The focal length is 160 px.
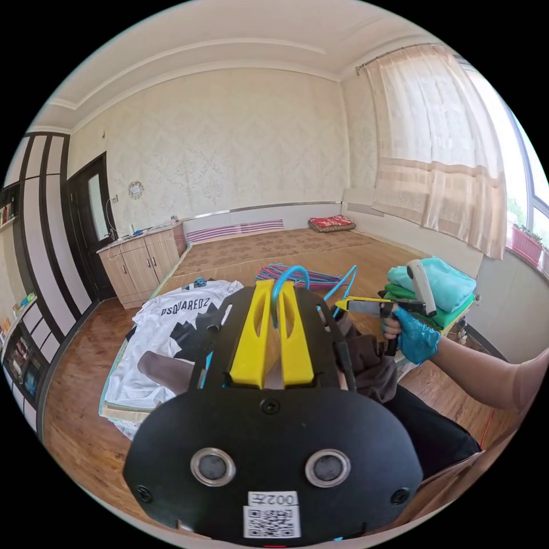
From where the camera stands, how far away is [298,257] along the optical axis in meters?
1.417

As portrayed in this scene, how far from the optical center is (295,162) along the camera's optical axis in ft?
6.849

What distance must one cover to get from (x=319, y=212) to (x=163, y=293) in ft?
8.105

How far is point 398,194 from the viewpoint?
58.77 inches

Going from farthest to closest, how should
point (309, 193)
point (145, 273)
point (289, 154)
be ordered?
point (309, 193), point (289, 154), point (145, 273)

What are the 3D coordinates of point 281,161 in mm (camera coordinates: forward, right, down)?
(2041, 73, -1754)

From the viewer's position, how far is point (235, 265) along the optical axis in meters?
1.369

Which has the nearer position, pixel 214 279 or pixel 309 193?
pixel 214 279

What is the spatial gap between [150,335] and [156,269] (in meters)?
1.545

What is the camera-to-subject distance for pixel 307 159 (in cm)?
210.5

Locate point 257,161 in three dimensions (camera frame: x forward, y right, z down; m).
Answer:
(1.963, -0.277, -1.695)

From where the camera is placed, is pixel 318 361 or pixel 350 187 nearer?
pixel 318 361

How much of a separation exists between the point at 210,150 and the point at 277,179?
1.082m

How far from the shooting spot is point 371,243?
166.5 cm

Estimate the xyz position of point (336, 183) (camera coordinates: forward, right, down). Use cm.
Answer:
(237.6, 102.4, -164.0)

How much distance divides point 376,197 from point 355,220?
20.07 inches

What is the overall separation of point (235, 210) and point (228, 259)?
1.053 m

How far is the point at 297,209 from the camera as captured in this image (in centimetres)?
239.5

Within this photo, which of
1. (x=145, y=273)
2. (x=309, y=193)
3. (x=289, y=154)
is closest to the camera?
(x=145, y=273)

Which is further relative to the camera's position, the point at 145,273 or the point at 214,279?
the point at 145,273

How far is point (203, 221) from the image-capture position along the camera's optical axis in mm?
2120

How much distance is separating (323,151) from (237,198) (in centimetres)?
163.1

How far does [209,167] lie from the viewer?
182.8cm
